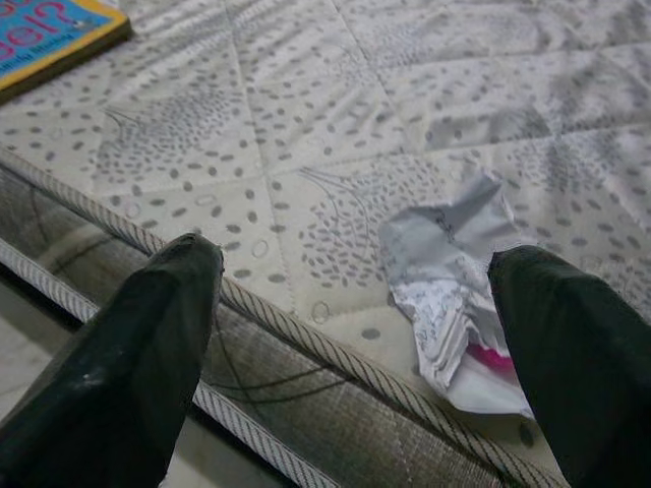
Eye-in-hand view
[request] distance camera point column 502, row 455
(in cm)
[reply] About 15.6 cm.
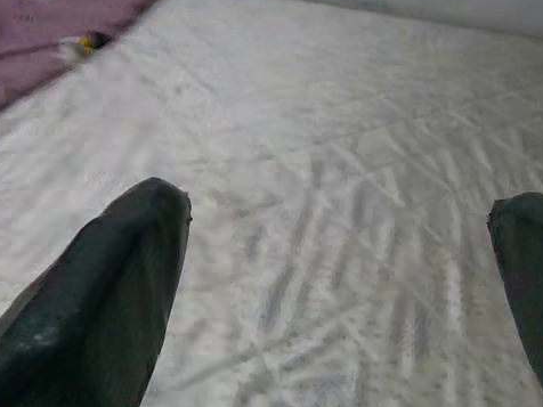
[request] distance camera point column 424, row 279
(in cm)
[reply] About 54.6 cm.
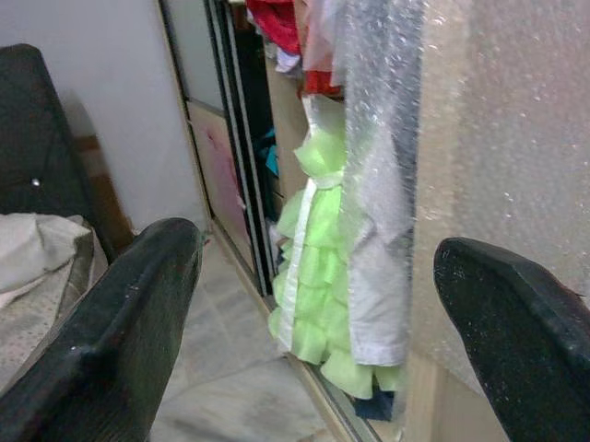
[request] distance camera point column 465, row 325
(in cm)
[reply] About 8.9 cm.
